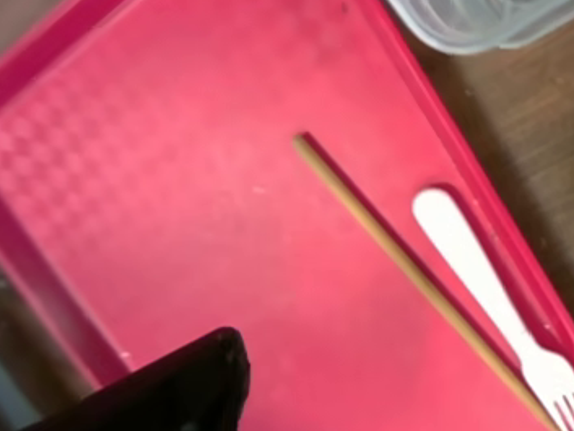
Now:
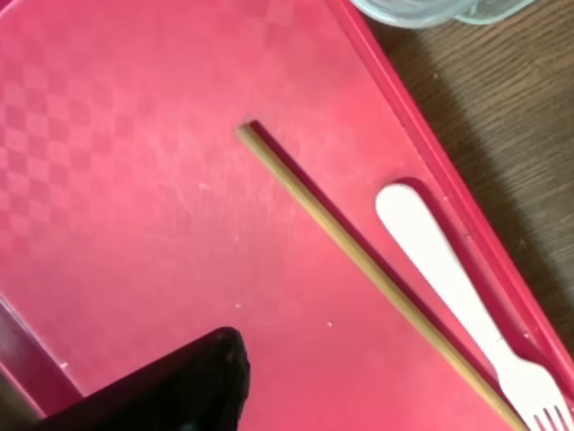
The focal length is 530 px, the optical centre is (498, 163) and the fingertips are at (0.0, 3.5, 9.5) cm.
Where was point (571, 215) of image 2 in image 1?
out of view
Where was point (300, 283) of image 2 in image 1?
[342, 278]
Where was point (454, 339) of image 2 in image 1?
[482, 330]
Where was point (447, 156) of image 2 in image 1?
[479, 164]
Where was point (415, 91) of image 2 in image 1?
[451, 107]
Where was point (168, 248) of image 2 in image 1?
[223, 246]
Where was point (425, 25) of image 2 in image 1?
[473, 52]
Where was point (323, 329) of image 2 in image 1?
[362, 321]
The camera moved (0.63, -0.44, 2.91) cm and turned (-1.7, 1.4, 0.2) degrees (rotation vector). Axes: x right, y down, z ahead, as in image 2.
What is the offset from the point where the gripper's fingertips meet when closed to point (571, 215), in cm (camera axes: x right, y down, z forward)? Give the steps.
In image 1: out of view, so can't triangulate
Depth: about 24.3 cm
Right of the camera = (x - centre x) * depth / focal length = (571 - 498) * 24.3 / 530 = 3.3 cm
Down from the camera = (y - centre y) * depth / focal length = (215 - 163) * 24.3 / 530 = 2.4 cm
Offset = (right, down, depth) - fingertips = (3.3, 2.4, 24.3) - (0.0, 3.5, 9.5) = (3.3, -1.1, 14.8) cm
Between the fingers? no
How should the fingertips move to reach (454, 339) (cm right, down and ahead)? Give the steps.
In image 1: (482, 330)
Lens distortion: small
With the camera's turn undone = (482, 330) rotated by (1.7, -1.4, -0.2) degrees = (470, 313)
Parallax in y = 313 - 339 = -26 px
Pixels from centre = 313 - 163 = 150 px
Depth = (focal length * move down - pixels from centre * move ahead) / parallax = (530 * (-0.44) - 150 * 2.91) / (-26) = (-233.2 - 436.5) / (-26) = -669.7 / (-26) = 25.8 cm
Right of the camera = (x - centre x) * depth / focal length = (454 - 498) * 25.8 / 530 = -2.1 cm
Down from the camera = (y - centre y) * depth / focal length = (339 - 163) * 25.8 / 530 = 8.6 cm
Offset = (right, down, depth) - fingertips = (-2.1, 8.6, 25.8) - (0.0, 3.5, 9.5) = (-2.1, 5.1, 16.3) cm
Between the fingers? no
